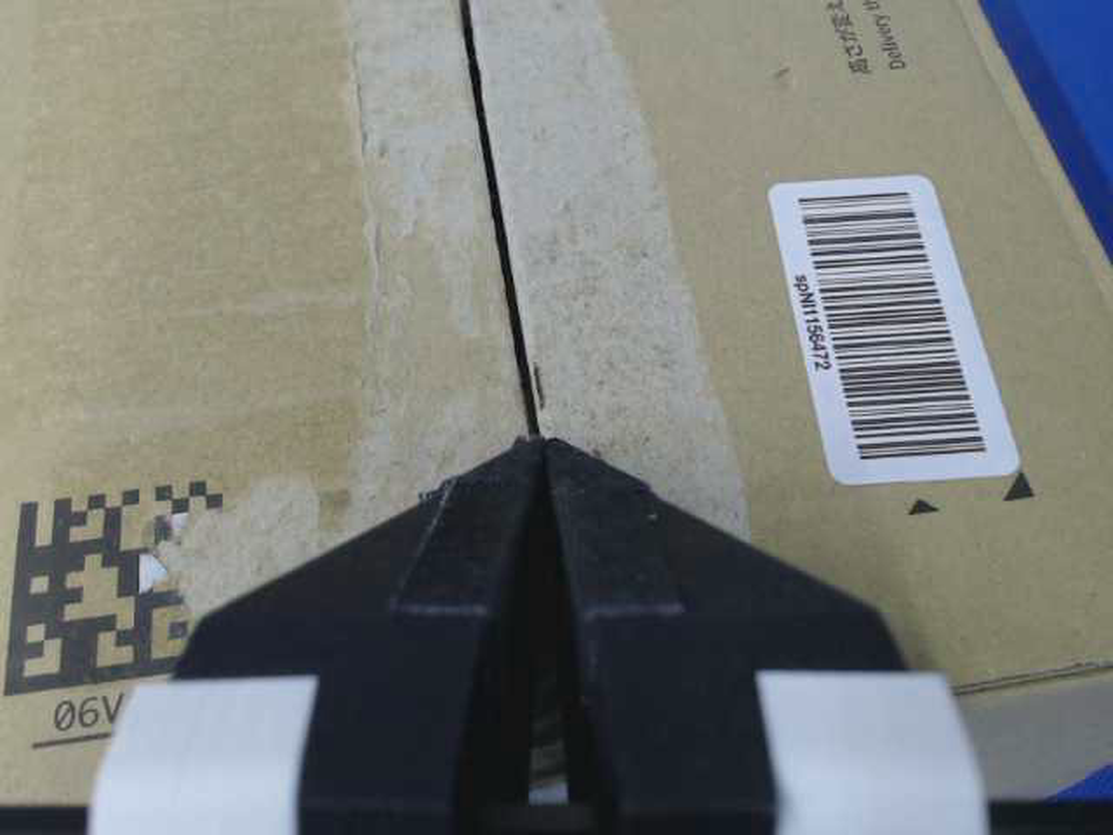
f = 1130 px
[INFO] the smooth white barcode label seen at (893, 324) grasp width (centimetres): 2.9
[INFO] camera range to the smooth white barcode label seen at (893, 324) (centimetres): 18.1
